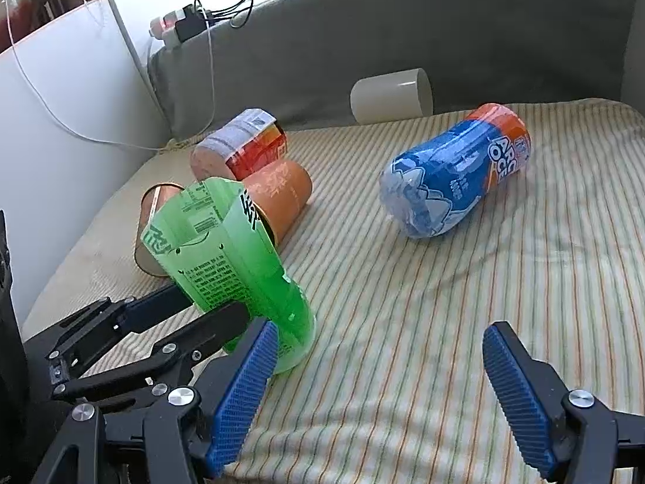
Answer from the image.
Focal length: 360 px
Query: If the robot picked up the cushion seen at (552, 273), would it need to carry it left or right to reach the blue cup seen at (452, 173)?
Result: left
Query: If the cushion seen at (552, 273) stays put, which way does the white cup seen at (390, 95) go to reach it, right or left?
Result: right
Query: If someone dragged the white cup seen at (390, 95) to the cushion seen at (552, 273), would that drag bring the object closer to the camera or farther from it?
Result: closer
Query: Would the blue cup seen at (452, 173) be too wide to fit between fingers spread 0.12 m apart? True or false?
Result: false
Query: To bring the blue cup seen at (452, 173) over to the cushion seen at (552, 273), does the robot need to move it down or up in the image?
Result: down
